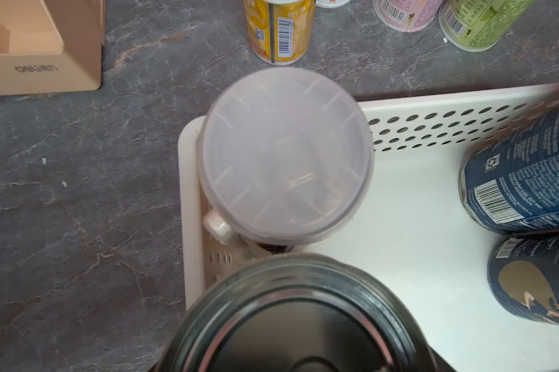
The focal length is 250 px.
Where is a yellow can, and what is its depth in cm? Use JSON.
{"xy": [279, 20], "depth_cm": 21.2}
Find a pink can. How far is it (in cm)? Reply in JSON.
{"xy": [406, 15], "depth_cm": 26.1}
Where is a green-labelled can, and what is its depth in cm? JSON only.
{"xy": [474, 22], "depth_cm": 25.4}
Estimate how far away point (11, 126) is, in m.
0.23
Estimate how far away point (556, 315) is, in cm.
18.4
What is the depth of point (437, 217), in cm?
24.1
